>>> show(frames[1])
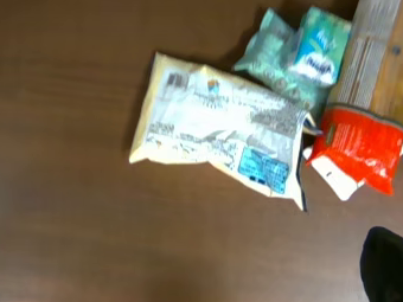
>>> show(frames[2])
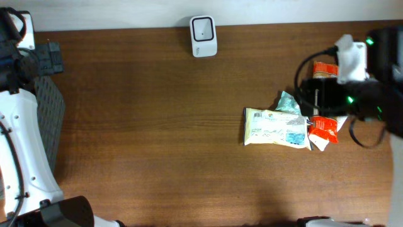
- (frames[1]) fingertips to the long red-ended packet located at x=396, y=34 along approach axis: 327 millimeters
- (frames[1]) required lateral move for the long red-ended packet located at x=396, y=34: right
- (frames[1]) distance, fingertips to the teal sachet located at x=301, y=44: 360 millimeters
